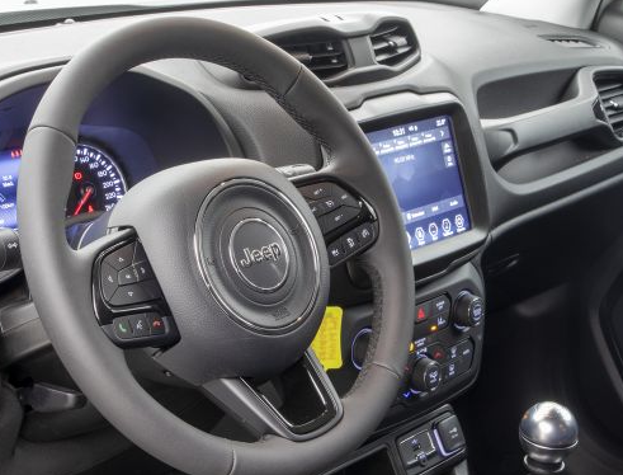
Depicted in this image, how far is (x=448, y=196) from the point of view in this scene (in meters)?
1.88

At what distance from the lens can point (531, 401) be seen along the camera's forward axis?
96.8 inches

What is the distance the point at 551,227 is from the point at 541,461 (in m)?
0.65

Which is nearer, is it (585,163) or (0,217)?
(0,217)

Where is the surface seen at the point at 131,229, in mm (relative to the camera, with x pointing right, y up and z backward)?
(-201, 9, -1149)

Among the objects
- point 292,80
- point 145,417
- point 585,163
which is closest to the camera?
point 145,417

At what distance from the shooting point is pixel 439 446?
6.52 ft

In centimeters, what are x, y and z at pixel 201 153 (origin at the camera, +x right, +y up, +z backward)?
(-17, 13, -163)

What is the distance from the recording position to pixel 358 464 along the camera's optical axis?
194 centimetres

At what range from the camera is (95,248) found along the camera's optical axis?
112cm

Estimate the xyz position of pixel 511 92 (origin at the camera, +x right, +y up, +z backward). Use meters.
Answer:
(0.41, 0.30, -2.13)

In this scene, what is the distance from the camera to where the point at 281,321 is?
1.17 m

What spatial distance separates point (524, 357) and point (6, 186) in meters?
1.39

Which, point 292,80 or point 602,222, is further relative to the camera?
point 602,222

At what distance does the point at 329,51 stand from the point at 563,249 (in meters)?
0.84

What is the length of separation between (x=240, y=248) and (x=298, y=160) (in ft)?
1.55

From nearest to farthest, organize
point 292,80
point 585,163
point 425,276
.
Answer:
point 292,80 → point 425,276 → point 585,163

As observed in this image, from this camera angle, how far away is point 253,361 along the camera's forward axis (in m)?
1.16

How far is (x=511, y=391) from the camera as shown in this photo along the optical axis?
244 centimetres

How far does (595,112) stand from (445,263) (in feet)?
2.02

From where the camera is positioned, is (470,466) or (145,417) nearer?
(145,417)

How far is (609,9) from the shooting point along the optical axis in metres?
2.54

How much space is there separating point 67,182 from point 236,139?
0.50 meters
